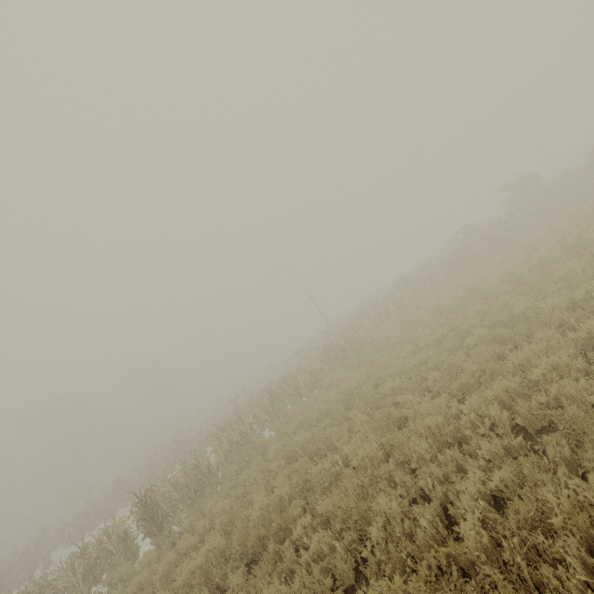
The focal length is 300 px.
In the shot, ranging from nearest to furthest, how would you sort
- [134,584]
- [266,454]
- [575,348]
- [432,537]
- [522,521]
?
[522,521], [432,537], [575,348], [134,584], [266,454]

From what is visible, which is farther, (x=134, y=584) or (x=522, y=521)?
(x=134, y=584)

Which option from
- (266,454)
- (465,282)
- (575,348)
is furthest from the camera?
(465,282)

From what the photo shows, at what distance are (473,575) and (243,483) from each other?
26.1 ft

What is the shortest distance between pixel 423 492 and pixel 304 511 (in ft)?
9.59

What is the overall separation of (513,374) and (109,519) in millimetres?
26071

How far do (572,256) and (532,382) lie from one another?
6687mm

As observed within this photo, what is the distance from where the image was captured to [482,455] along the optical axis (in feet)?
14.7

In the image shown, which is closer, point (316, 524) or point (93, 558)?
point (316, 524)

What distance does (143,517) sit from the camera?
36.5 feet

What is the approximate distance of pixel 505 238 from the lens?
18250 mm

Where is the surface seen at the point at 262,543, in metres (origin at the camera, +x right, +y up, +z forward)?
(-0.67, -4.76, 5.74)

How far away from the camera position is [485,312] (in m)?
9.59

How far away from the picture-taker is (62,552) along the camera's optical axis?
72.7ft

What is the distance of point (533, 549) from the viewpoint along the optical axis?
9.53 ft

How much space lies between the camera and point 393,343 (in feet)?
44.5

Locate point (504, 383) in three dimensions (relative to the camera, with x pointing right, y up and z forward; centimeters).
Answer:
(355, -148, 508)

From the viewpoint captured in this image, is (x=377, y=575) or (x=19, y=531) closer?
(x=377, y=575)

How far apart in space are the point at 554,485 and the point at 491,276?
38.5 ft

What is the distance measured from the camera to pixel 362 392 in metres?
9.23
